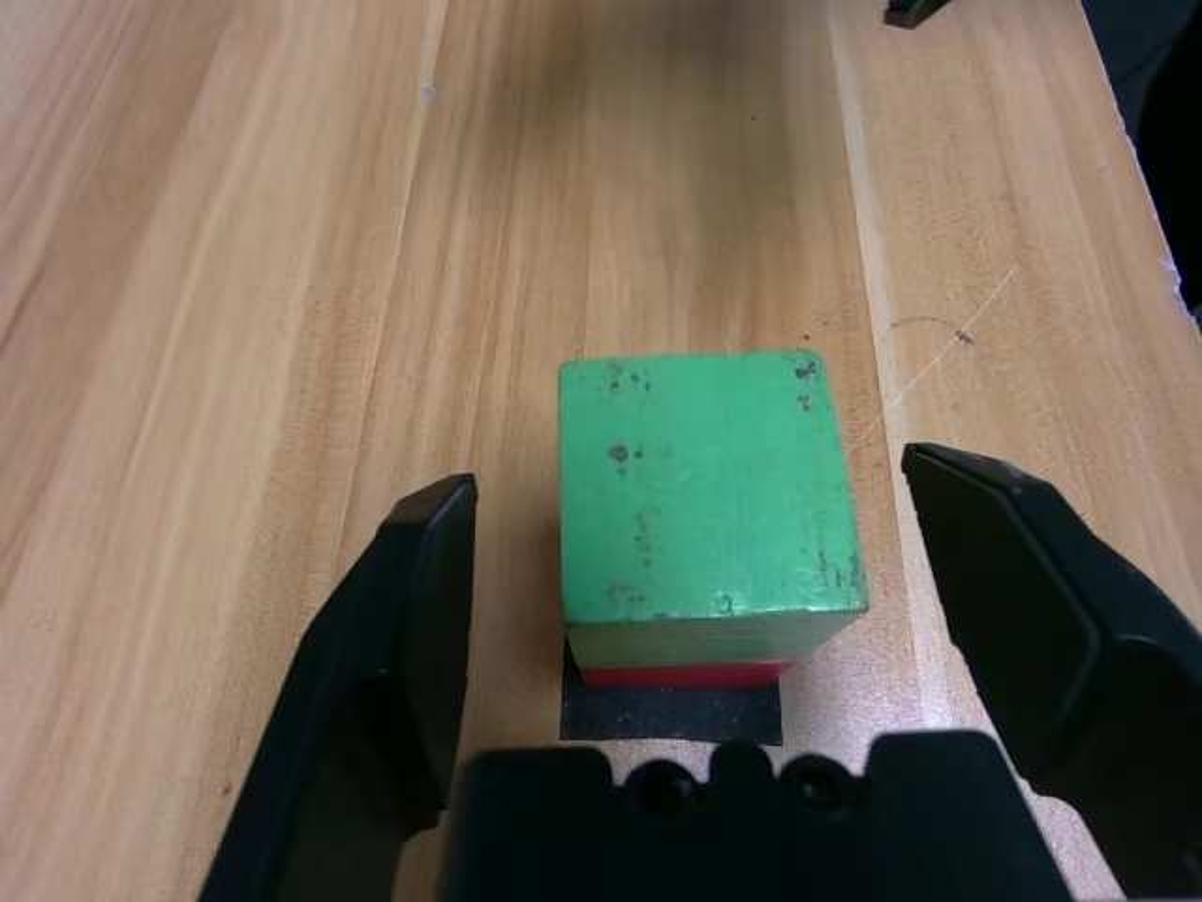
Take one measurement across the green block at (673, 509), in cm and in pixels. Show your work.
True span ≈ 4.1 cm
Opposite edges: (563, 514), (852, 503)
Span in the image = √((852 − 563)² + (514 − 503)²) = 289 px
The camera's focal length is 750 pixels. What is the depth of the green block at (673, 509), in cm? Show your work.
Depth = focal length × true span ÷ span in the image = 750 × 4.1 ÷ 289 = 10.6 cm
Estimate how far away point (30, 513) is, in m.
0.188
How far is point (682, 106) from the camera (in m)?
0.245
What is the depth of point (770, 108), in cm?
24.4
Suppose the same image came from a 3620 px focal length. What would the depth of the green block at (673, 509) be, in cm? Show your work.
Depth = focal length × true span ÷ span in the image = 3620 × 4.1 ÷ 289 = 51.4 cm
